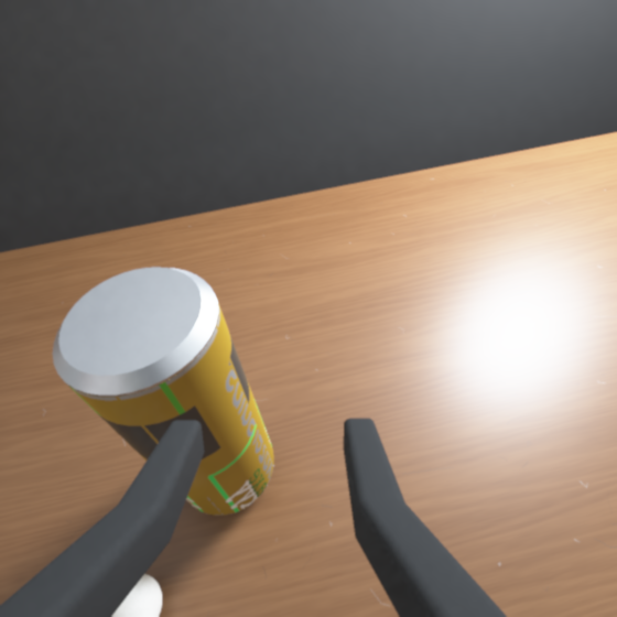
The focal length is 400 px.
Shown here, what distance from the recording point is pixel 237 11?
43.7 cm

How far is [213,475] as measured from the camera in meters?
0.167

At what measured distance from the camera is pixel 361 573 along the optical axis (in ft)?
0.617

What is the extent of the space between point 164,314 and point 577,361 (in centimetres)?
25.4

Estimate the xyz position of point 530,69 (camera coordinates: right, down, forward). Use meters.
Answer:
(0.311, -0.335, 0.556)

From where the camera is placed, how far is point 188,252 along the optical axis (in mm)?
359

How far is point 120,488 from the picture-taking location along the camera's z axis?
22.4 cm

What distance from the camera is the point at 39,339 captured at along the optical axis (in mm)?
304

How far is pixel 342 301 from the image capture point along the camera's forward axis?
0.304m

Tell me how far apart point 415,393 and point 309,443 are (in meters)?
0.073

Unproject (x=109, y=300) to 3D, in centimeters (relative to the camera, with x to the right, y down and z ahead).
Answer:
(-6.6, -0.3, 13.2)

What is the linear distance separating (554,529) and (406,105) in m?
0.533

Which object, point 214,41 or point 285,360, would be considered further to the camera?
point 214,41

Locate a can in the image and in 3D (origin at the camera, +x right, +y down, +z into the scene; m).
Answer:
[166,374], at (-0.041, 0.019, 0.115)

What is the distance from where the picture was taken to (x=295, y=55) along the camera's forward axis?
480mm

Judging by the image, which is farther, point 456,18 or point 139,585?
point 456,18

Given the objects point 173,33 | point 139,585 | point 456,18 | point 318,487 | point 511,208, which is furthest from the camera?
point 456,18
